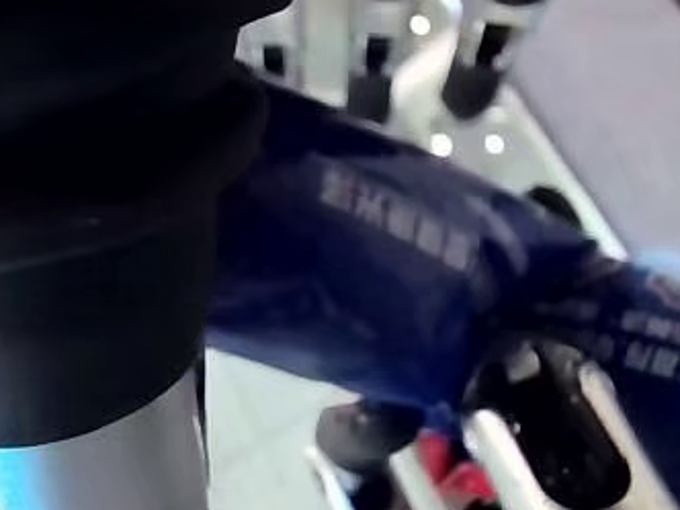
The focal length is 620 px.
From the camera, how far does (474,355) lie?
116mm

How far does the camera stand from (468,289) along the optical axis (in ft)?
0.37

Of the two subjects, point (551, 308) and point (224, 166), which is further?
point (551, 308)

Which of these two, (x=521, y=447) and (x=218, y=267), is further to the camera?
(x=218, y=267)

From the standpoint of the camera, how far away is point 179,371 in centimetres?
8.0

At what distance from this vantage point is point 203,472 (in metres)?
0.10

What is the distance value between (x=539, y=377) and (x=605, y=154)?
0.47 m

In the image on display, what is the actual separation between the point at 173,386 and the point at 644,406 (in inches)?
3.01

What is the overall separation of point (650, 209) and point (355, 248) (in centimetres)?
45.5

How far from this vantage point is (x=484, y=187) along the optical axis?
0.12 metres

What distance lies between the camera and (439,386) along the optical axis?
122 millimetres

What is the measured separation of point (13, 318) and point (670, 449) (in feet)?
0.33

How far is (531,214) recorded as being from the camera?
0.394ft

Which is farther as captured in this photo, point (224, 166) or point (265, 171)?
point (265, 171)

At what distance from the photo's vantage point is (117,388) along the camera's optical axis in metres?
0.07

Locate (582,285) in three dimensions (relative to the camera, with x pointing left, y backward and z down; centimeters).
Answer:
(-4.4, -11.4, 0.5)

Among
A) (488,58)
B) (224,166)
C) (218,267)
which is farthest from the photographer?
(488,58)

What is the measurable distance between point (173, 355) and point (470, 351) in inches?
2.35

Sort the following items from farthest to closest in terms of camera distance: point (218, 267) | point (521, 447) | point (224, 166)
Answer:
point (218, 267) > point (521, 447) > point (224, 166)

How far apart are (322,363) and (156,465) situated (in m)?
0.05

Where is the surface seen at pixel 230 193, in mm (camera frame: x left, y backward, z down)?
(19, -107, -11)

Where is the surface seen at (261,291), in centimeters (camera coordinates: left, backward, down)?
(1.4, -11.0, 0.6)

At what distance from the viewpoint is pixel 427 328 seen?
0.12 meters
